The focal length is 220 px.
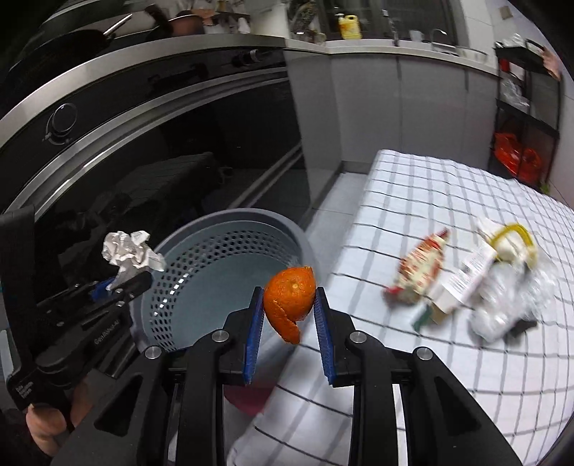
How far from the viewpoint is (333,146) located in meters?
1.088

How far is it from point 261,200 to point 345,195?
656 millimetres

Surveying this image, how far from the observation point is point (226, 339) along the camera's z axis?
7.6 centimetres

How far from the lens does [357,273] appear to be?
0.249 metres

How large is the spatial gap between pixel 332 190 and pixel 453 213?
0.937 meters

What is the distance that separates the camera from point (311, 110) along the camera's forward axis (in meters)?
0.789

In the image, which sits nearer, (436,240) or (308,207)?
(436,240)

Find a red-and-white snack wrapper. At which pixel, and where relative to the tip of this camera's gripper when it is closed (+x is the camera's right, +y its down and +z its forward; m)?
(422, 265), offset (0.141, -0.014, 0.074)

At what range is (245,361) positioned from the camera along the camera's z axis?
0.228ft

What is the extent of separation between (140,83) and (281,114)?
472mm

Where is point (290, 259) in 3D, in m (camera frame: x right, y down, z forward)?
(0.004, 0.023, 0.332)

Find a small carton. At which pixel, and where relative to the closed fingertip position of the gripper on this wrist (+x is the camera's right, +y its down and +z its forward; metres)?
[463,283], offset (0.160, 0.000, 0.024)

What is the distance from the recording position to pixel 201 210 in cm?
44.4

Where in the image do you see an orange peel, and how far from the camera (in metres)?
(291, 298), 0.110 metres

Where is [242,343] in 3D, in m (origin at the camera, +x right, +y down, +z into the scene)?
(-0.017, 0.038, 0.077)

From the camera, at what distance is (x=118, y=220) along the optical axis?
28.4 centimetres

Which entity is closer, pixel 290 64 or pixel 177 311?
pixel 177 311

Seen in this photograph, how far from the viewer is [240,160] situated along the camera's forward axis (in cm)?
51.2

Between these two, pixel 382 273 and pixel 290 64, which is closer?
pixel 382 273

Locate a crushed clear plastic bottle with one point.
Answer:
(502, 301)

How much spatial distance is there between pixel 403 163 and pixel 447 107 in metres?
0.789
